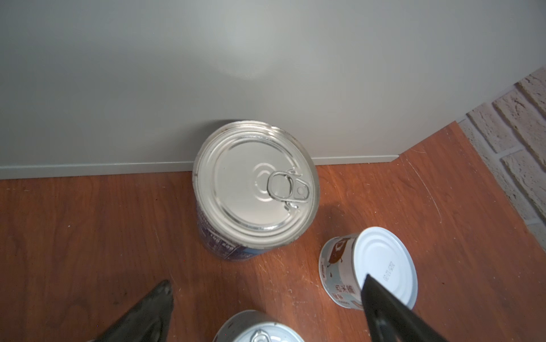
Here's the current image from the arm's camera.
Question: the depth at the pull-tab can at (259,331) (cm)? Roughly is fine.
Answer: 14 cm

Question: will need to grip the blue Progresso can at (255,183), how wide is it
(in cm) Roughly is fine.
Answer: 9 cm

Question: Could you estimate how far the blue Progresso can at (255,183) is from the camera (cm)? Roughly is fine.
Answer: 13 cm

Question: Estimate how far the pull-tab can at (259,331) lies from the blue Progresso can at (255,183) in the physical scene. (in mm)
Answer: 99 mm

